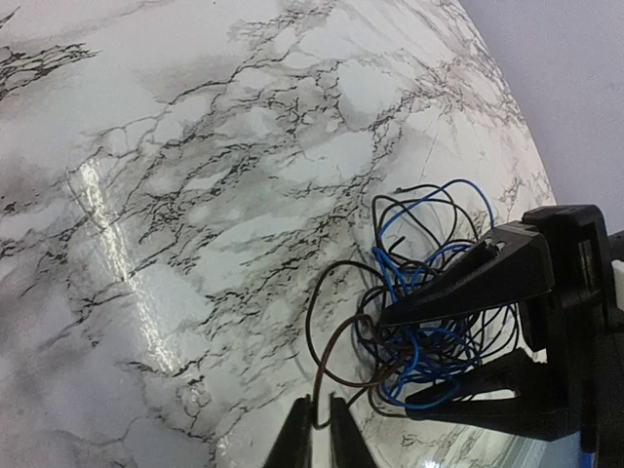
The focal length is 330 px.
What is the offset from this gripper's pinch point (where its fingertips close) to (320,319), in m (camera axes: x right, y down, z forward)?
(0.000, -0.017, 0.057)

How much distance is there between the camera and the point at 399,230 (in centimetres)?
19.4

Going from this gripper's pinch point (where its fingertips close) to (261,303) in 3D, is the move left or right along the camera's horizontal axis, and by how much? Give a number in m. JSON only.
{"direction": "left", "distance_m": 0.025}

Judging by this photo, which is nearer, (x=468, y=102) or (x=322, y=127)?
(x=322, y=127)

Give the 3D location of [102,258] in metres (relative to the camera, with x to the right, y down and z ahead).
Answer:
(-0.078, 0.007, 0.102)

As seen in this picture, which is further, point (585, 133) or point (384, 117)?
point (585, 133)

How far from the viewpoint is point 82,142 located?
0.339 feet

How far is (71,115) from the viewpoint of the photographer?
0.101 metres

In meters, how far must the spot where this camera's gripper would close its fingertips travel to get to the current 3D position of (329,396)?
0.056

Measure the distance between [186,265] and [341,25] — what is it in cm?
20.3

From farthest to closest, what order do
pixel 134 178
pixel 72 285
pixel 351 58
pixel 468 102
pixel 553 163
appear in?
1. pixel 553 163
2. pixel 468 102
3. pixel 351 58
4. pixel 134 178
5. pixel 72 285

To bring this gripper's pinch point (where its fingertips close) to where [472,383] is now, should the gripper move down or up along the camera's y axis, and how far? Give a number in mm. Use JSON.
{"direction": "down", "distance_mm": 23}

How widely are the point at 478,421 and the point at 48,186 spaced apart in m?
0.203

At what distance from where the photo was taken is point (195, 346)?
0.380 ft

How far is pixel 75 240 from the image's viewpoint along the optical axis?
97 mm

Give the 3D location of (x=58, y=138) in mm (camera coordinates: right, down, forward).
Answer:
(-102, -40, 97)

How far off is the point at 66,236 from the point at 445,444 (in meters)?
0.245

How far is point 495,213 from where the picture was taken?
11.17 inches

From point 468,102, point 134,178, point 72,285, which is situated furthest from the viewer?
point 468,102

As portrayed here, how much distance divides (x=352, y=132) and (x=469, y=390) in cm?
16.1

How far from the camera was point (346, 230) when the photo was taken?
17.0cm

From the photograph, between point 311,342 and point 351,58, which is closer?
point 311,342

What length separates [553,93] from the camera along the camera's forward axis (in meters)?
0.422

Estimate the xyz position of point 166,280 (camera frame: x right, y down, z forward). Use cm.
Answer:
(-5.7, 1.5, 11.5)

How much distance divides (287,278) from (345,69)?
0.144 metres

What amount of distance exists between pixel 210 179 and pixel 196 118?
30 millimetres

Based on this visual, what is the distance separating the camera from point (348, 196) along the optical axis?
0.575ft
